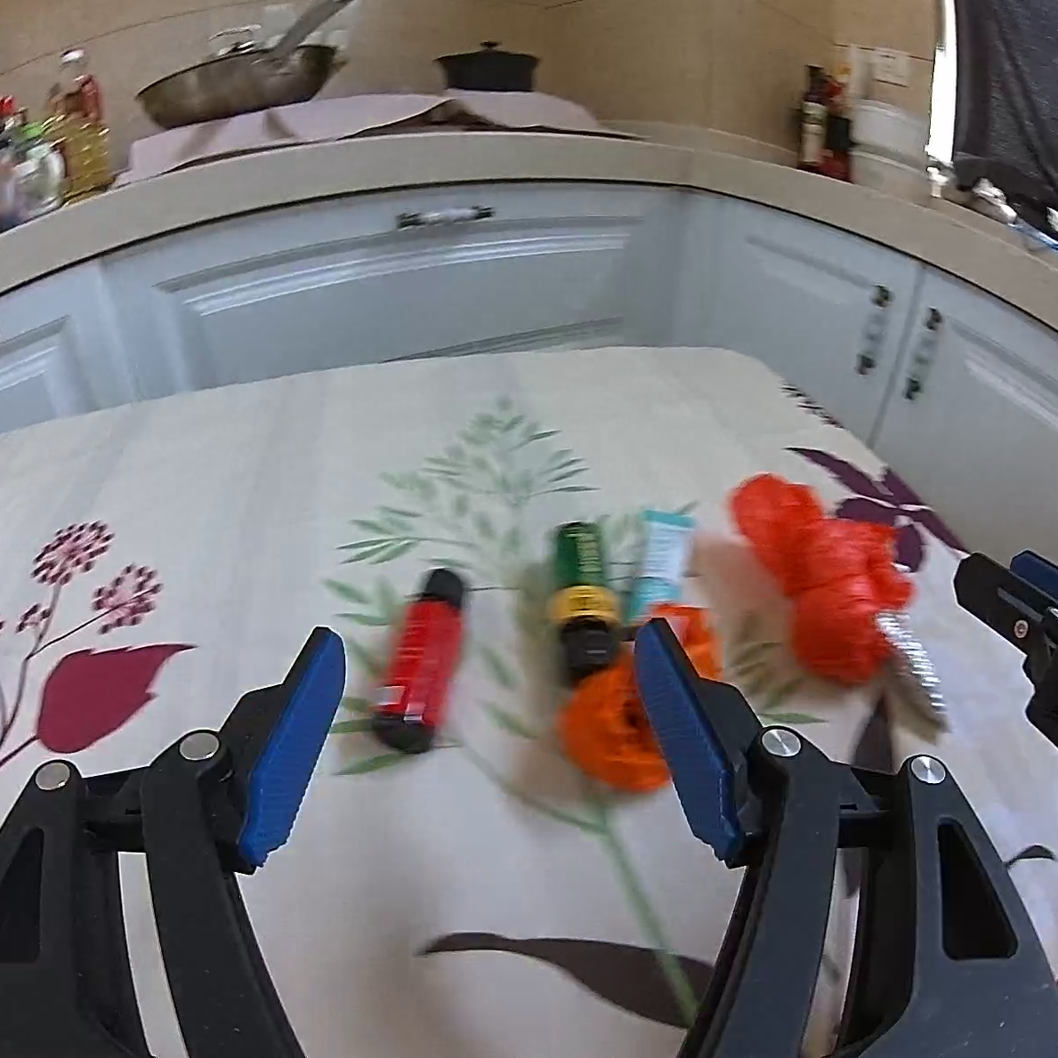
From this photo, how wide is the small red bottle? 21 millimeters
